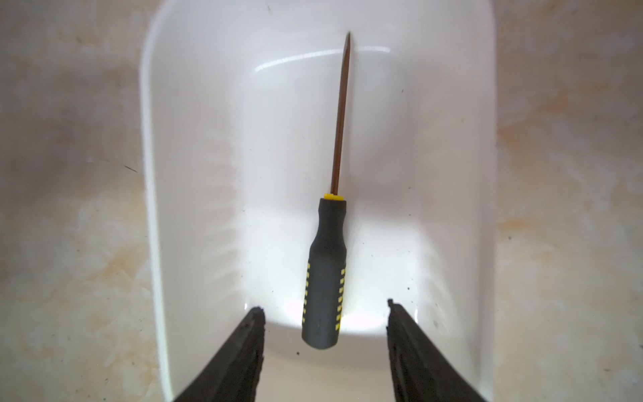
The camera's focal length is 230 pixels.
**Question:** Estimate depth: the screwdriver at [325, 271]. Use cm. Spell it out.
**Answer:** fourteen centimetres

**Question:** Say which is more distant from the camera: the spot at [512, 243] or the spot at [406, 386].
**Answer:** the spot at [512, 243]

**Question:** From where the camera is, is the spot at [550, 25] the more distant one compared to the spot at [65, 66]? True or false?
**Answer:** false

